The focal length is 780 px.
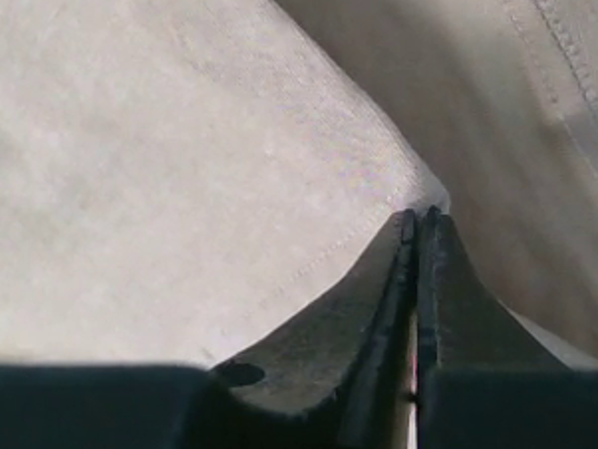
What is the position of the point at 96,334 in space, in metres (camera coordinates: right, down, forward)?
(-0.055, 0.030, 0.236)

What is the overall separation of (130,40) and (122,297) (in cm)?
7.8

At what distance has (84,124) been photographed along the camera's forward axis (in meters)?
0.19

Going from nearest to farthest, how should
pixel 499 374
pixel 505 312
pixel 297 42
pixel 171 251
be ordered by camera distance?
pixel 499 374
pixel 505 312
pixel 297 42
pixel 171 251

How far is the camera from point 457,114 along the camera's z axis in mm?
171

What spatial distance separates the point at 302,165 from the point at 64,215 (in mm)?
70

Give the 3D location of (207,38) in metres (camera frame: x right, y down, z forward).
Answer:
(-0.018, -0.038, 0.163)

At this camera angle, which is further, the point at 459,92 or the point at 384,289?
the point at 459,92

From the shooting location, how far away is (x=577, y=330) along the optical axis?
182 millimetres

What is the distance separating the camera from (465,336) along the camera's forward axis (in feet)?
0.29

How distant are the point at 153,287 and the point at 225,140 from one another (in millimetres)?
55

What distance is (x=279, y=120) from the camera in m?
0.17

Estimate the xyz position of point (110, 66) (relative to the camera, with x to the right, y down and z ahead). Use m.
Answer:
(-0.040, -0.035, 0.177)

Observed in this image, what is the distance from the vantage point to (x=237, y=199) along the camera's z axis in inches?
7.37

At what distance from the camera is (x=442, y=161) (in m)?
0.18

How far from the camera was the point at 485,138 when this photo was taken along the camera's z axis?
17.0 cm

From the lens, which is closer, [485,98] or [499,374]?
[499,374]

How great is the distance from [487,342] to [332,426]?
40 millimetres

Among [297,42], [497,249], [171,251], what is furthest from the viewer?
[171,251]

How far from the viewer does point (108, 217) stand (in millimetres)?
206

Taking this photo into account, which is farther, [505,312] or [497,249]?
[497,249]

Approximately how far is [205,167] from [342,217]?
0.113 feet
